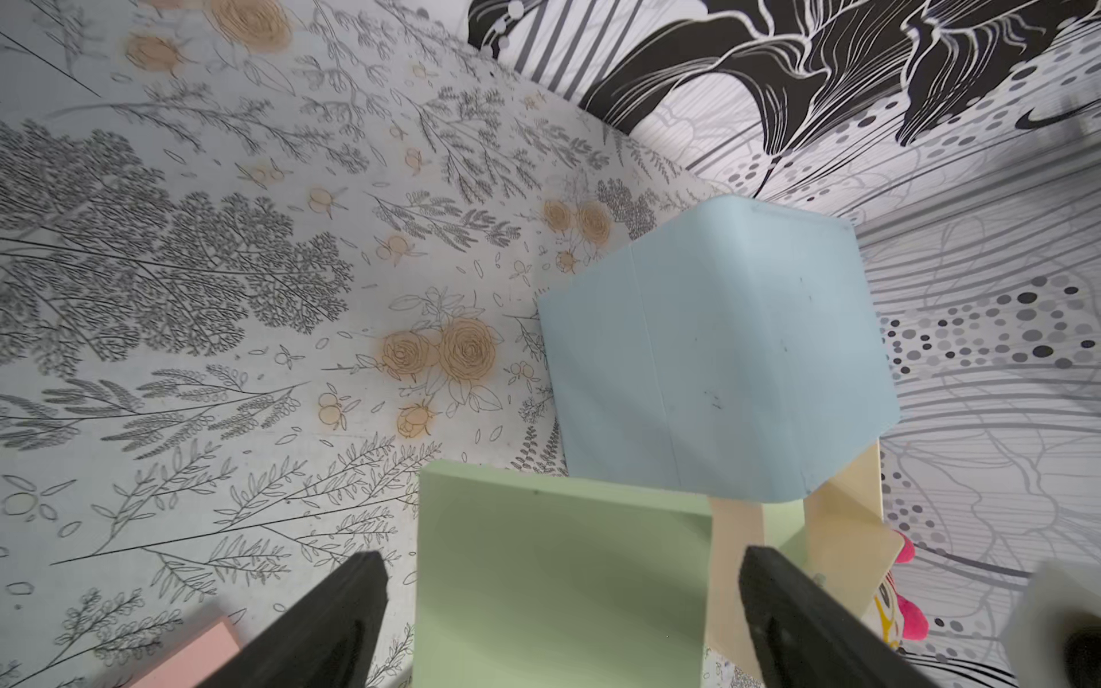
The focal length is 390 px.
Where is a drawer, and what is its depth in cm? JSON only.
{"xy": [714, 357], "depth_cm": 17.6}
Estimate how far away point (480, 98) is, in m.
0.310
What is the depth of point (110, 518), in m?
0.162
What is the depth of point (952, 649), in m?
0.549
